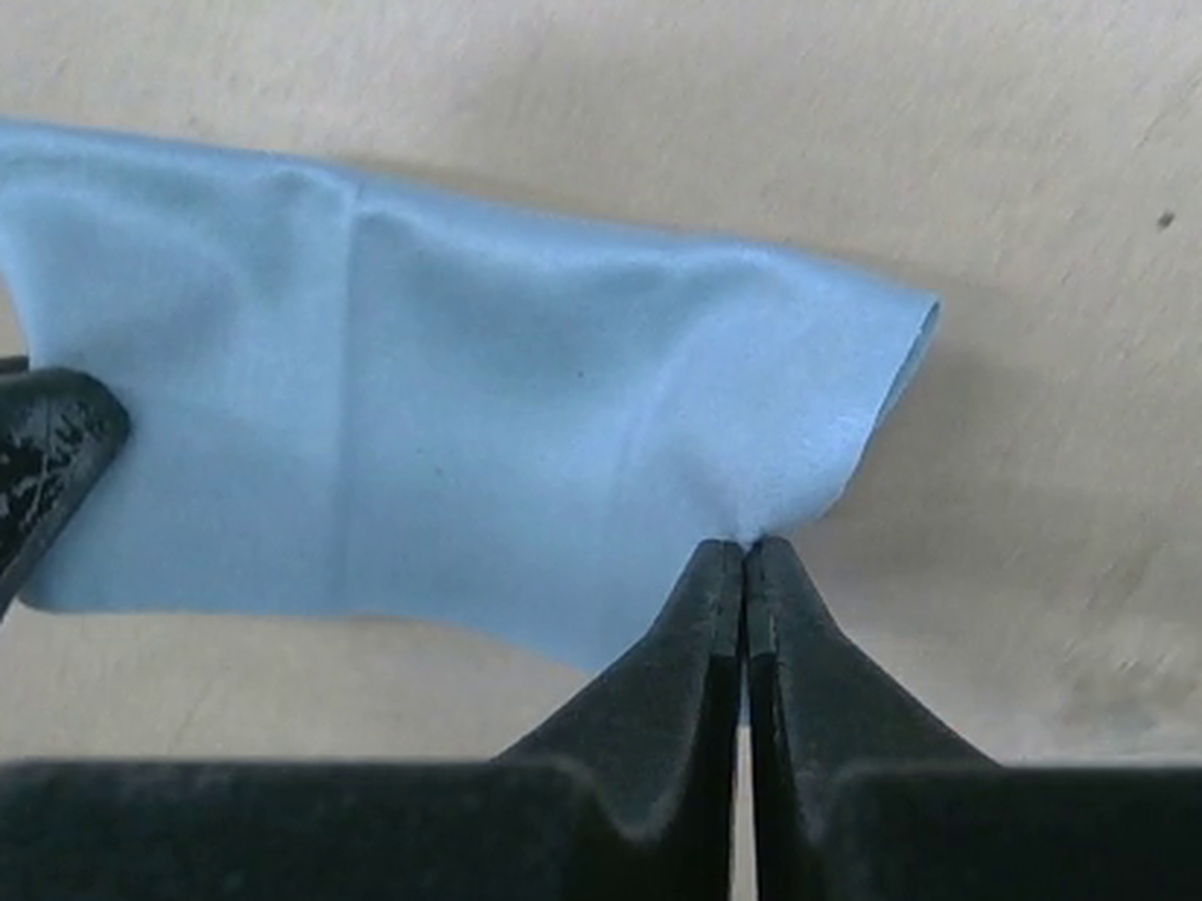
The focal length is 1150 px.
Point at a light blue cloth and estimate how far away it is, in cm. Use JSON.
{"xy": [415, 400], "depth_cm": 16.6}
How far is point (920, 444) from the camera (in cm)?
19.1
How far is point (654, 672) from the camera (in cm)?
9.8
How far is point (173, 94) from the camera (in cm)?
19.8
